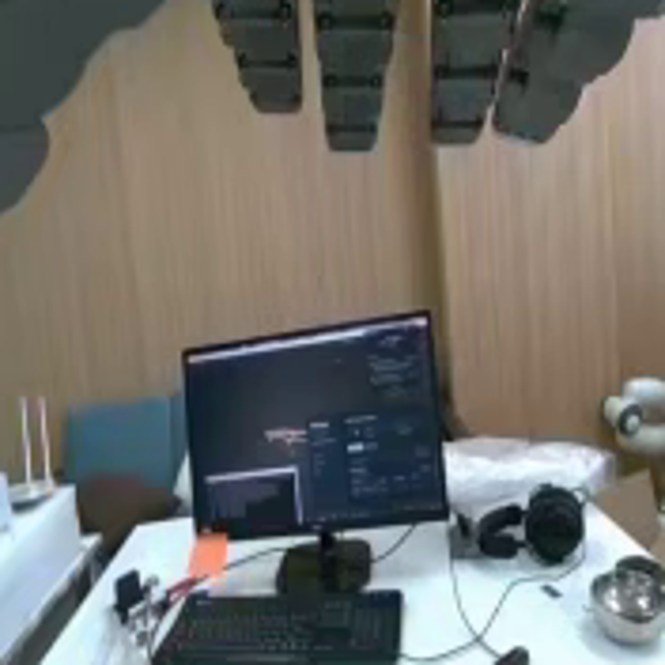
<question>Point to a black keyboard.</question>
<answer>(x=281, y=629)</answer>
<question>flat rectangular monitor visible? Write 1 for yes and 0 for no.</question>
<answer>1</answer>
